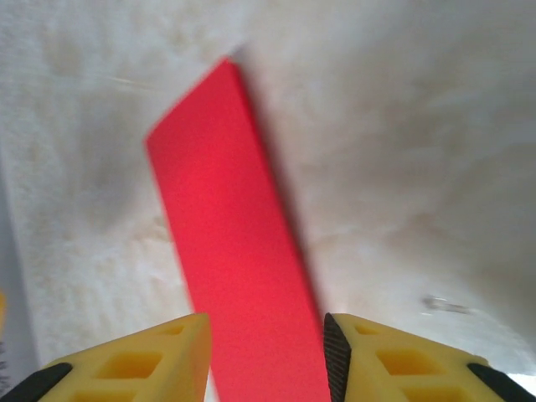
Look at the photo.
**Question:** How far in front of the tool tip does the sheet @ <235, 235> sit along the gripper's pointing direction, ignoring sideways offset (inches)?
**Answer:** 3

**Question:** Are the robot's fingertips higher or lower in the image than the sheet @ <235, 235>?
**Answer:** lower

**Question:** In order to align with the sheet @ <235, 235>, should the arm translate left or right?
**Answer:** left

